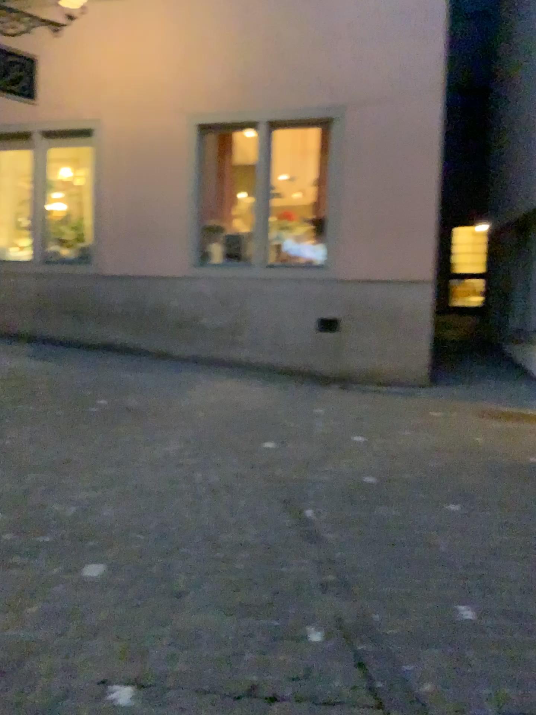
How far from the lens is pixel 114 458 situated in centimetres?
398

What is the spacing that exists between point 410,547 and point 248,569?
0.85 metres

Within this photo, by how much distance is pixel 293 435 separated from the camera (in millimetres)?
4879

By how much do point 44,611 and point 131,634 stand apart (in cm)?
36

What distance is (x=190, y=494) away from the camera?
347 centimetres

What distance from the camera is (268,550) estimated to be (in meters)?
2.87

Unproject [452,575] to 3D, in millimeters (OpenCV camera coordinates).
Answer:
(839, 1021, 2699)

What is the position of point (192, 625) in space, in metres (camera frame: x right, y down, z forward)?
(-0.27, 1.02, 2.20)

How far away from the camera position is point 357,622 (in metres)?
2.31

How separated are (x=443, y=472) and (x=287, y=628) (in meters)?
2.20

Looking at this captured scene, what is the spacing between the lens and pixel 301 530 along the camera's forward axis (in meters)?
3.11

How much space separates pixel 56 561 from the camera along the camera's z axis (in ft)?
8.50

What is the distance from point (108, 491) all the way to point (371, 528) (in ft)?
4.85

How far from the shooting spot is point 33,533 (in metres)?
2.83

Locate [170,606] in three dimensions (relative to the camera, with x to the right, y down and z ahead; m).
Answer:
(-0.38, 1.00, 2.32)

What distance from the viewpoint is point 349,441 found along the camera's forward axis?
4766 millimetres
